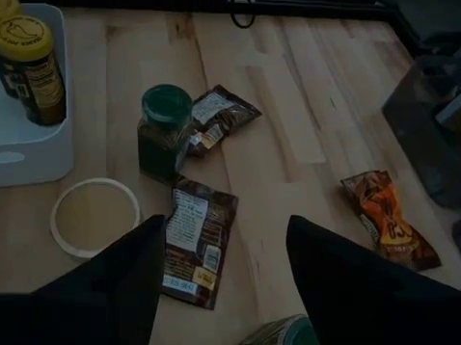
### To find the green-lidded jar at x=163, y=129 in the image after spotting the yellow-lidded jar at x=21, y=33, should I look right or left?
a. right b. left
a

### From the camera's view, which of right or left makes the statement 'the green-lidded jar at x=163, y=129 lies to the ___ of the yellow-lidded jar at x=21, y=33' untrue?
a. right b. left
b

